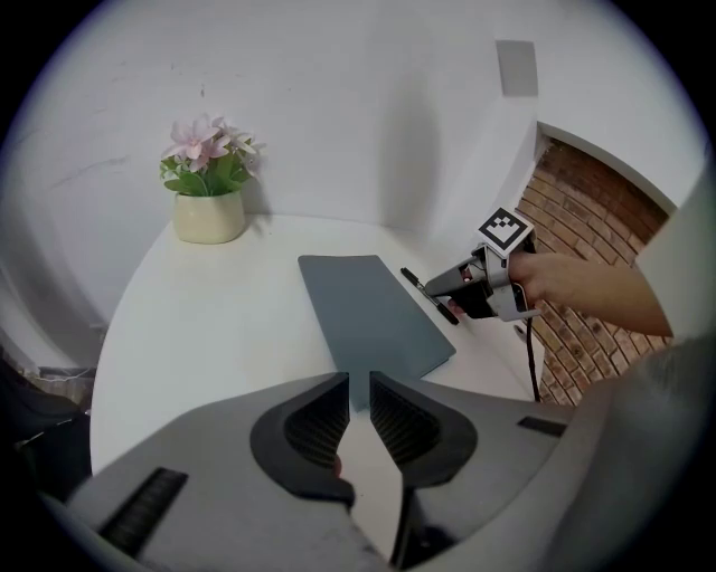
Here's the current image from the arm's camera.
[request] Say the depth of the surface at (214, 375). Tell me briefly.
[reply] Estimated at 10.9cm.
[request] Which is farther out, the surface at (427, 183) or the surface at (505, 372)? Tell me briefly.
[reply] It would be the surface at (427, 183).
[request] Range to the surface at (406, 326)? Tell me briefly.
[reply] About 22.3cm from the camera.
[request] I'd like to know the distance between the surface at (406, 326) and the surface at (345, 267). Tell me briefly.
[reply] Around 13.3cm, point to point.
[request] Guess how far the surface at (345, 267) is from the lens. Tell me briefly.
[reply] Its depth is about 27.4cm.
